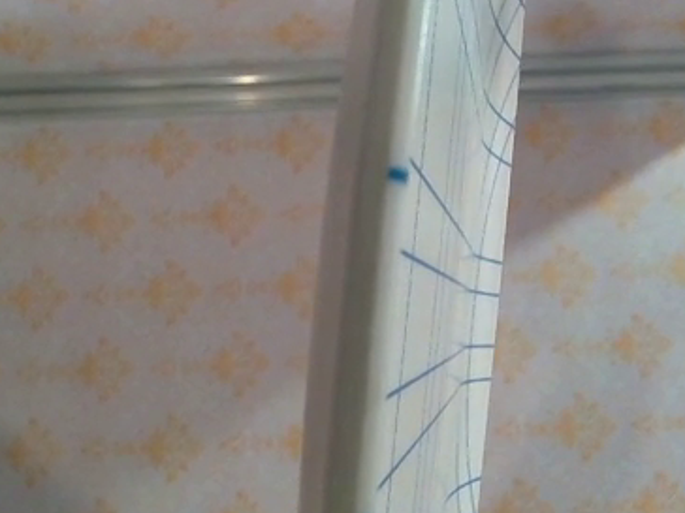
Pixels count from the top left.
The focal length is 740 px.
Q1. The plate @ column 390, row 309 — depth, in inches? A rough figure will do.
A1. 3 in.

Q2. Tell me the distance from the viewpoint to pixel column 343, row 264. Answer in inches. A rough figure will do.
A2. 3 in.

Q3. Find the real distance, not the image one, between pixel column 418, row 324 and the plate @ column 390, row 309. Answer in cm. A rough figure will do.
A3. 6 cm.

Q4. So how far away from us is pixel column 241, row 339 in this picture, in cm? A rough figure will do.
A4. 67 cm.

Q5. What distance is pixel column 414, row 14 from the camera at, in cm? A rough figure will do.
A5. 7 cm.

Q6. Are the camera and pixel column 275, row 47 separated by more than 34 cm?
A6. Yes.

